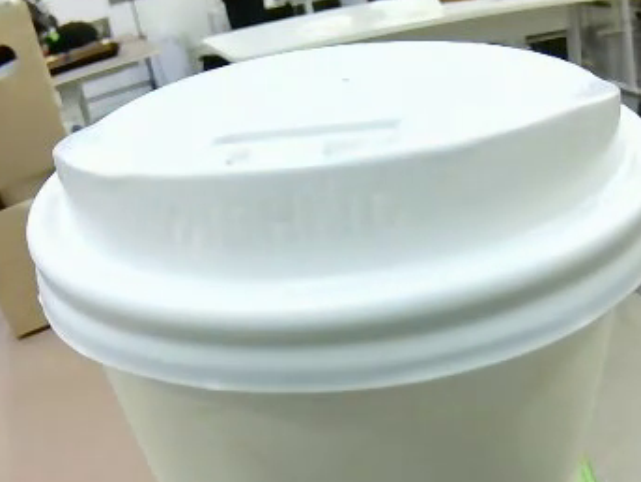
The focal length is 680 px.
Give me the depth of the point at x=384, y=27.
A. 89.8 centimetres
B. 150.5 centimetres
B.
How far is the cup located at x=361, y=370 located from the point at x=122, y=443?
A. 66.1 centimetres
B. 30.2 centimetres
B.
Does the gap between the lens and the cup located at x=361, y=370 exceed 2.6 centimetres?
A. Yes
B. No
A.
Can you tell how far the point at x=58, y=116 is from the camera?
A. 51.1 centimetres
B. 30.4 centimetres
A.
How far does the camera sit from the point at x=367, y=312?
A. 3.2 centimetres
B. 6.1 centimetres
B.
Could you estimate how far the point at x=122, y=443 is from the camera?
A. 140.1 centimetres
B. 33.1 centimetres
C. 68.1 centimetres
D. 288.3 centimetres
B.
